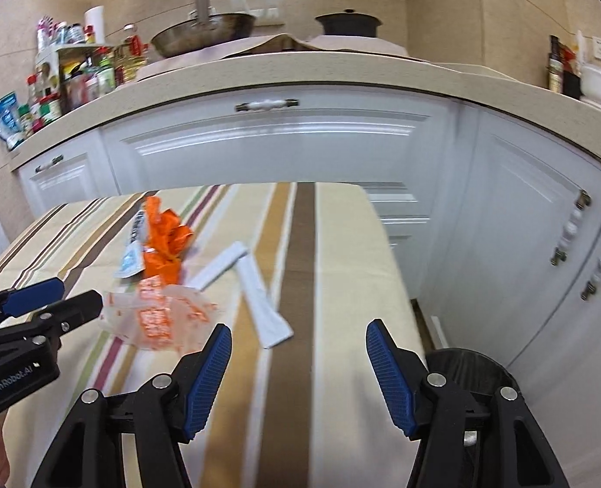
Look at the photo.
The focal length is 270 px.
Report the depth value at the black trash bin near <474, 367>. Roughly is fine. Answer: 37 centimeters
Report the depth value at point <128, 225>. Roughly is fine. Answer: 34 centimeters
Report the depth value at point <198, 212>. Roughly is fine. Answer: 35 centimeters
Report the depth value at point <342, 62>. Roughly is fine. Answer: 40 centimeters
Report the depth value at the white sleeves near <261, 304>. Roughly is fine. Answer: 20 centimeters
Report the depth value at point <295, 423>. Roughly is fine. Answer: 13 centimeters
